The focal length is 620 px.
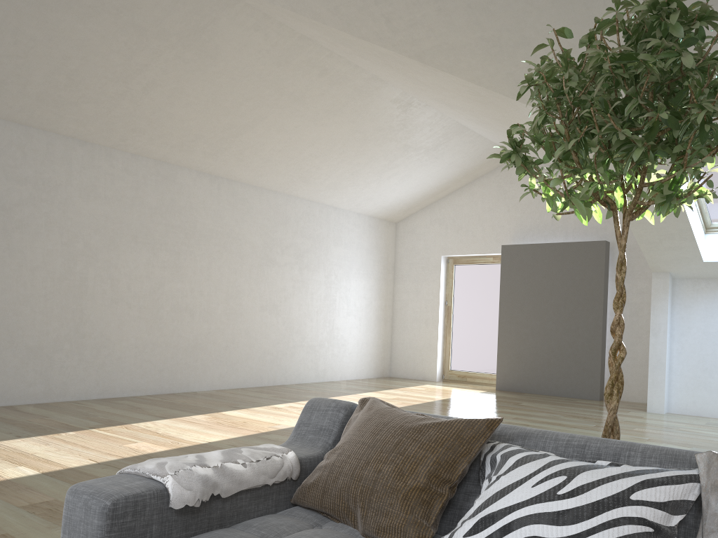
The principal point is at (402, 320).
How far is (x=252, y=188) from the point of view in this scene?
849 centimetres

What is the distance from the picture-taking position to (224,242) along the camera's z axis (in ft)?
26.7

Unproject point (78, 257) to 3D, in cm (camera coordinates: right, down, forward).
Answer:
(-343, -67, 661)

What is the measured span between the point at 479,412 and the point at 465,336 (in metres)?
3.67

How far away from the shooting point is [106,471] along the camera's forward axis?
3.75 meters

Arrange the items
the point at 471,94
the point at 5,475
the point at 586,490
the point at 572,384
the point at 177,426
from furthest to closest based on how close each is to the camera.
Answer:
the point at 572,384
the point at 471,94
the point at 177,426
the point at 5,475
the point at 586,490

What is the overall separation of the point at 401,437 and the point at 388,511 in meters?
0.20

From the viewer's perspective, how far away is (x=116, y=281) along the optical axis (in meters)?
6.96

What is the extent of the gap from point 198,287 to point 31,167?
2281 mm

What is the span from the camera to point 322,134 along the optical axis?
774cm

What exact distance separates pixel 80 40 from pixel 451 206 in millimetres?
6356

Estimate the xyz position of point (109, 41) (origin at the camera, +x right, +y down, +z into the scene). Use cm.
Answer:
(-254, -242, 540)

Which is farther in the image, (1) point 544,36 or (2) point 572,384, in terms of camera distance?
(2) point 572,384

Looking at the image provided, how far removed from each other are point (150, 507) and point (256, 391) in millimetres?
6807

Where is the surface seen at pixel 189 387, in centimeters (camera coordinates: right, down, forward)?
(-265, 84, 777)

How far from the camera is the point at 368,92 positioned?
23.4 ft

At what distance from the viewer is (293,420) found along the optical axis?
5906 mm

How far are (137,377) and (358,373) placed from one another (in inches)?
158

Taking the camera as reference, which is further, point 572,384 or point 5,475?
point 572,384

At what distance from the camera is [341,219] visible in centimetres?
998

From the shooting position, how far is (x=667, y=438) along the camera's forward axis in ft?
18.8

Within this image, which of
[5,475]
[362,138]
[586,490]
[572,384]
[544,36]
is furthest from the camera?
[572,384]

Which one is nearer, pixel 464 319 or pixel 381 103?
pixel 381 103
